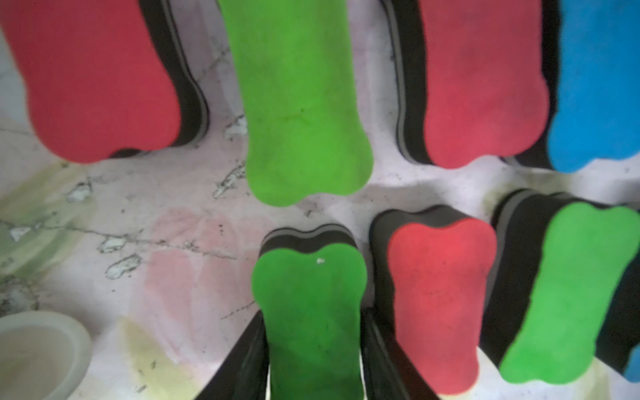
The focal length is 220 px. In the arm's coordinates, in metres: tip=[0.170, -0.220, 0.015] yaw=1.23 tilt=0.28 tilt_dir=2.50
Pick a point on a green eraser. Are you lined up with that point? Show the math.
Green eraser: pixel (308, 287)
Going straight down, the gripper lands at: (316, 321)
Offset right in the picture ~ -0.004 m
Offset up in the picture ~ 0.026 m
Picture right, in the arm's axes = (cos(yaw), sin(yaw)) = (cos(1.23), sin(1.23)) = (0.334, 0.942)
Picture up, in the arm's axes = (-sin(yaw), cos(yaw)) = (-0.942, 0.334)
Move = offset right * picture right + offset up * picture up = -0.004 * (0.334, 0.942) + 0.026 * (-0.942, 0.334) = (-0.026, 0.005) m
Target = tip + move = (0.170, -0.220) + (-0.026, 0.005) = (0.144, -0.215) m
Length of the move = sqrt((-0.026)**2 + 0.005**2) = 0.026 m
Lined up (within 0.02 m)? 0.026 >= 0.02, so no
